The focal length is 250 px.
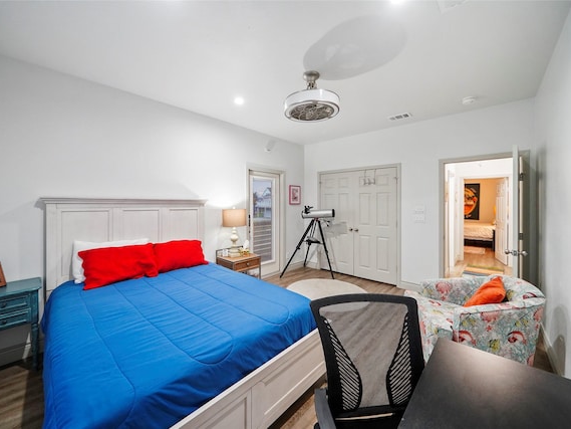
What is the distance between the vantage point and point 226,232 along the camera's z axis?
3878 mm

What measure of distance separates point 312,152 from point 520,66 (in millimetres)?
3278

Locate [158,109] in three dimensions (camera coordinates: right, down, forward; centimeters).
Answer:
(-163, -134, 309)

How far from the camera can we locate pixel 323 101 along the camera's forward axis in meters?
2.14

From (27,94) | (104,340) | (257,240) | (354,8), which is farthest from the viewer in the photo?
(257,240)

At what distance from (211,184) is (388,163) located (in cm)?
294

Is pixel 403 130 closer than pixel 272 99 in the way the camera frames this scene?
No

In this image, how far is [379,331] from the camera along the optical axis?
36.3 inches

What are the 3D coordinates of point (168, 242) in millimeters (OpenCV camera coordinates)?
(-1403, 335, 2898)

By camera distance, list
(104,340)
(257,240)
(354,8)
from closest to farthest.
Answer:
(104,340)
(354,8)
(257,240)

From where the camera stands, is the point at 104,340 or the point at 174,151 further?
the point at 174,151

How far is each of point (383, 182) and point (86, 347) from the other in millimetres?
4288

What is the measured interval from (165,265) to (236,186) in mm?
1760

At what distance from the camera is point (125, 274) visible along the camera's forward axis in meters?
2.36

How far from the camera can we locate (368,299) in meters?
1.14

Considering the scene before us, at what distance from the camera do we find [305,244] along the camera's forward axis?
535 cm

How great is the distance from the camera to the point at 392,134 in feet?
13.6

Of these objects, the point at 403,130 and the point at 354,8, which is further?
the point at 403,130

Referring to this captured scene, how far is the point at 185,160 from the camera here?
3.38 m

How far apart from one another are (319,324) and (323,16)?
1.96 m

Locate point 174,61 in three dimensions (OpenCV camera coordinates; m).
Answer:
(-1.02, -1.40, 2.23)

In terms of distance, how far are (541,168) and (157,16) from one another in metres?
3.83

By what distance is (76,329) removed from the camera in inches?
57.2
